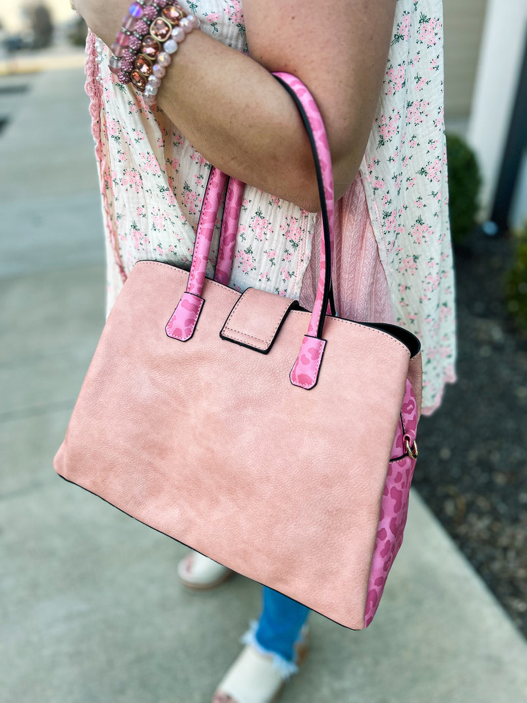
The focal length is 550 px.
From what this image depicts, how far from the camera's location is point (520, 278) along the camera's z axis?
3.26 meters

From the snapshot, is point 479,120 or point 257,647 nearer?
point 257,647

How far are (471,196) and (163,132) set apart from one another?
3.43 metres

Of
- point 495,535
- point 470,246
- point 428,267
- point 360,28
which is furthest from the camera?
point 470,246

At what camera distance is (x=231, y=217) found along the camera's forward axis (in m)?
0.99

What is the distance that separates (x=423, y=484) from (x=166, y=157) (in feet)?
6.40

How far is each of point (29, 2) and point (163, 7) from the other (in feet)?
91.9

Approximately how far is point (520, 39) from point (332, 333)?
4.32 meters

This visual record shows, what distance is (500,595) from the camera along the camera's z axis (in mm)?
2000

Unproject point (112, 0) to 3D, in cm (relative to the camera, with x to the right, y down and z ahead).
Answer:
(-22, -51, 78)

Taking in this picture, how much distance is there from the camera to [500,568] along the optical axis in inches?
82.5

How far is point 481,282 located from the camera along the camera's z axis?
385 centimetres

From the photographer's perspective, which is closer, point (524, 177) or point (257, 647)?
point (257, 647)

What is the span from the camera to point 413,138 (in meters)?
1.00

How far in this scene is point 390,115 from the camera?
3.06ft

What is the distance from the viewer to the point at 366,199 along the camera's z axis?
38.8 inches

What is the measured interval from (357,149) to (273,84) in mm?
164

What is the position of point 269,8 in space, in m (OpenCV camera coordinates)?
(0.01, -0.46, 0.73)

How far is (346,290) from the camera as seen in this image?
41.6 inches

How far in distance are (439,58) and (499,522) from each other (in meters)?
1.93

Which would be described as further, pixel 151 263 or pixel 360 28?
pixel 151 263

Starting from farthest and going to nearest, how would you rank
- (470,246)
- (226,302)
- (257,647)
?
(470,246) > (257,647) > (226,302)

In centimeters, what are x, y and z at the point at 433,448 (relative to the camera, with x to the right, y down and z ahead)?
(82, 47, 264)
